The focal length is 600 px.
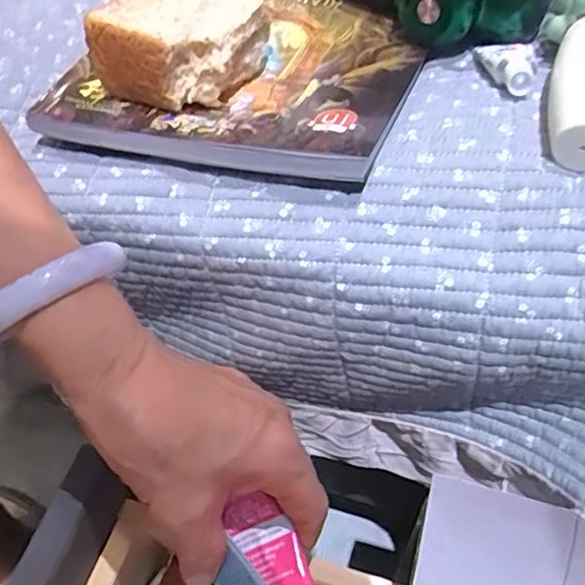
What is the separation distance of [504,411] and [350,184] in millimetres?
143

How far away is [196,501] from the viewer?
0.768 ft

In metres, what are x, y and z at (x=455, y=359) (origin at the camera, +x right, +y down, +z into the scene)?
(0.071, 0.029, 0.259)

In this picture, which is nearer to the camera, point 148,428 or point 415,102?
point 148,428

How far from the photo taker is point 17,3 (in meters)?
0.388

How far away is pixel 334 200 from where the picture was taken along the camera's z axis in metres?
0.261

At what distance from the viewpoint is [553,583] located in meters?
0.238

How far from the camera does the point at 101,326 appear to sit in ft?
0.724

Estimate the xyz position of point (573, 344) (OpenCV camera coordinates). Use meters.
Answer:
(0.111, 0.021, 0.234)

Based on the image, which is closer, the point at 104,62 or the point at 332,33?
the point at 104,62

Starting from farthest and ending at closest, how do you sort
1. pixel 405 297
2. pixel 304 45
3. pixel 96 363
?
pixel 304 45 > pixel 405 297 > pixel 96 363

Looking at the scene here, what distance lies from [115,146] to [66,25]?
12.7cm

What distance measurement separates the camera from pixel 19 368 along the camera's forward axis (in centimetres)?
48.6

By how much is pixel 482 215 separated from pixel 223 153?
11.4 cm

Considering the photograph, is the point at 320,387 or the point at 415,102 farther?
the point at 320,387

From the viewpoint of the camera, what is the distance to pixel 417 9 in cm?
30.6

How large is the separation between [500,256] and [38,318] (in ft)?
0.586

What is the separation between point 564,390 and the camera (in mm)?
264

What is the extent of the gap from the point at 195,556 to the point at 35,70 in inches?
10.61

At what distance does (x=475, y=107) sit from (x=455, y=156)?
0.037m

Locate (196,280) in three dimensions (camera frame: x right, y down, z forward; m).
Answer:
(-0.047, -0.006, 0.293)

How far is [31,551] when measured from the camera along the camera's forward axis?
28.4 cm

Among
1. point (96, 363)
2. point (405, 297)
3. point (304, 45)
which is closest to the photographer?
point (96, 363)
